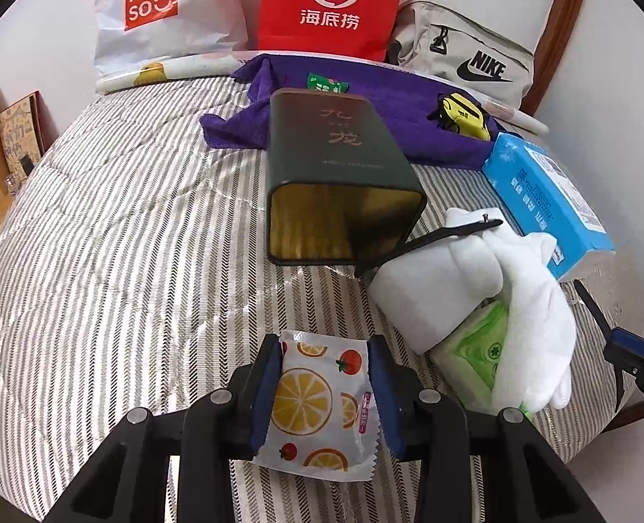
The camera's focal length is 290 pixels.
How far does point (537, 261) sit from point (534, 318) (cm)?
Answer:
3.3 cm
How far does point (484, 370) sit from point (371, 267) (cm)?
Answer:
8.4 cm
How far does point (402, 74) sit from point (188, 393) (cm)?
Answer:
47.0 cm
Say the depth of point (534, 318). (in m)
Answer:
0.113 m
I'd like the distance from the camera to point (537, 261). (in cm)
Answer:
12.5 cm
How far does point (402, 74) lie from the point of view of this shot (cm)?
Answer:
36.1 cm
